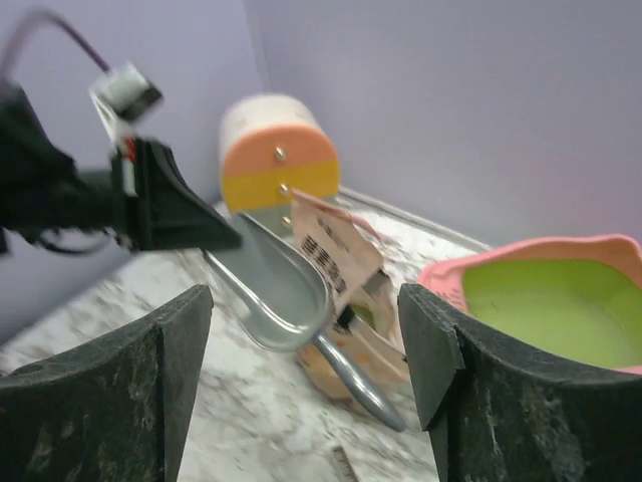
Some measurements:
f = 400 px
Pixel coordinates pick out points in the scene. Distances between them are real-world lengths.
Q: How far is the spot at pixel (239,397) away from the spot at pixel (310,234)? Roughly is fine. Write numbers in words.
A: eleven inches
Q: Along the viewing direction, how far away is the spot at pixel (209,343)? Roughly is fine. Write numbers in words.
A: twenty-six inches
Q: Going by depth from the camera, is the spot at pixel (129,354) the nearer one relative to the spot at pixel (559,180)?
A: yes
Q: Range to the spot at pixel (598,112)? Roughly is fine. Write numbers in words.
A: twenty-three inches
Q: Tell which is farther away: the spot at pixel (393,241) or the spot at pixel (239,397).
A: the spot at pixel (393,241)
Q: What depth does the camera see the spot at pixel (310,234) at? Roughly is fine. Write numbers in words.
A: twenty inches
